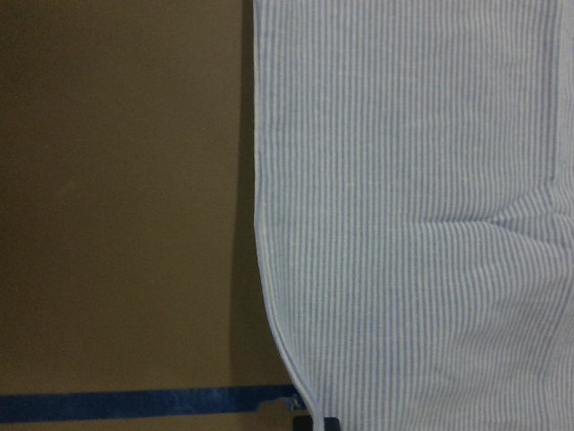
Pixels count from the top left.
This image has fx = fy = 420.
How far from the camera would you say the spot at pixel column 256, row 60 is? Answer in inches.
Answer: ~6.4in
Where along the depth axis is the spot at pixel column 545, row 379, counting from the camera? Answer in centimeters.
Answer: ~19.4cm
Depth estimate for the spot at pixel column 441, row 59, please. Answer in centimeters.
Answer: ~17.8cm
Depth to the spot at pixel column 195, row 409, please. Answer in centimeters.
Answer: ~16.0cm
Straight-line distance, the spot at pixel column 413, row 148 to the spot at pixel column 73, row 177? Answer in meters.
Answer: ~0.133m
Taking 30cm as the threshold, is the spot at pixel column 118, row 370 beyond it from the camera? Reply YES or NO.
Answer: NO
